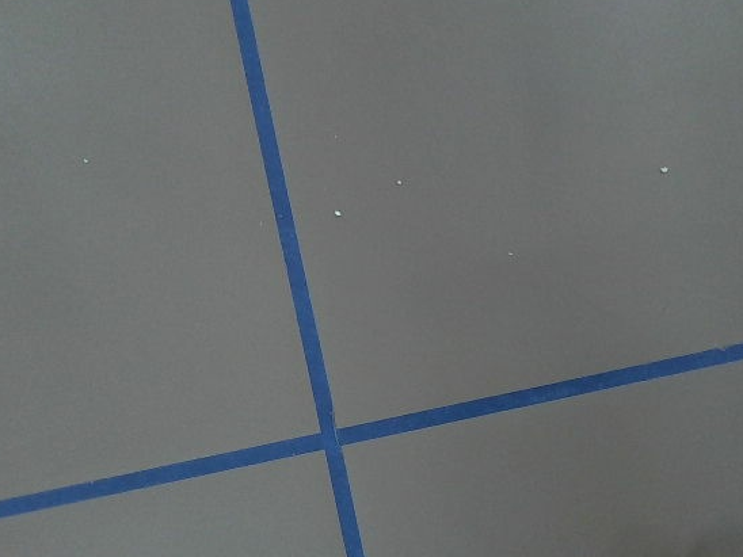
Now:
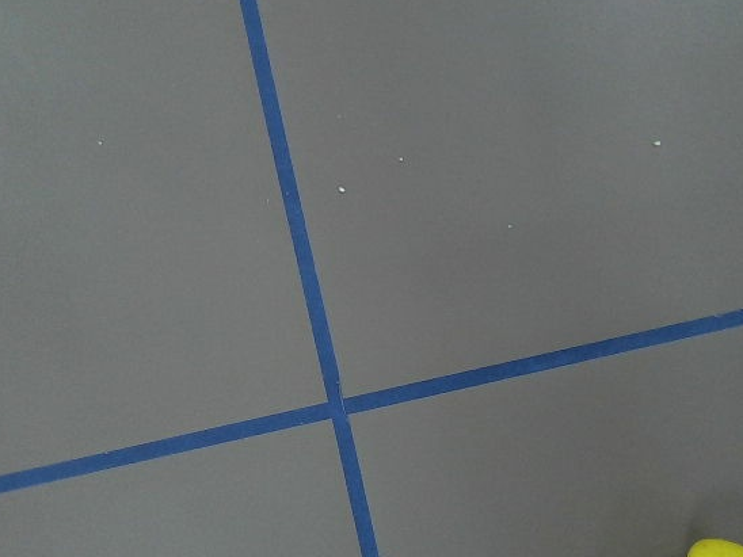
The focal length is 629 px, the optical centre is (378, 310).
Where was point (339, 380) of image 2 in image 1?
[332, 410]
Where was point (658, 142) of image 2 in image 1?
[665, 169]
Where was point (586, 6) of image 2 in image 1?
[594, 25]
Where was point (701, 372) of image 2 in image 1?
[704, 406]
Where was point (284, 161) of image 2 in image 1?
[277, 183]
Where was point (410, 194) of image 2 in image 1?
[408, 219]
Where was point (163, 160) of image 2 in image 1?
[152, 180]
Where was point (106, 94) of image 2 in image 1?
[93, 109]
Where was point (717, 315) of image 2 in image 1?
[722, 347]
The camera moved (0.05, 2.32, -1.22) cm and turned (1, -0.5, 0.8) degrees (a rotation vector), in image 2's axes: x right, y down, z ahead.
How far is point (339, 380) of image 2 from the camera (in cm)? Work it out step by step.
Same point in image 1: (332, 410)
Lens distortion: small
Corrected for the turn = (332, 410) rotated by (-1, 0.5, -0.8) degrees = (339, 422)
Disparity in y = 422 - 380 = 42 px
Pixels from centre = 422 - 310 = 112 px
Depth = (focal length * move down - pixels from centre * move ahead) / disparity = (629 * 2.32 - 112 * (-1.22)) / 42 = (1459.28 - (-136.64)) / 42 = 1595.92 / 42 = 38.0 cm
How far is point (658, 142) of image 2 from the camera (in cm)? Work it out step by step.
Same point in image 1: (665, 169)
Lens distortion: small
Corrected for the turn = (665, 169) rotated by (-1, 0.5, -0.8) degrees = (669, 176)
Disparity in y = 176 - 142 = 34 px
Pixels from centre = 176 - 310 = -134 px
Depth = (focal length * move down - pixels from centre * move ahead) / disparity = (629 * 2.32 - (-134) * (-1.22)) / 34 = (1459.28 - 163.48) / 34 = 1295.8 / 34 = 38.1 cm
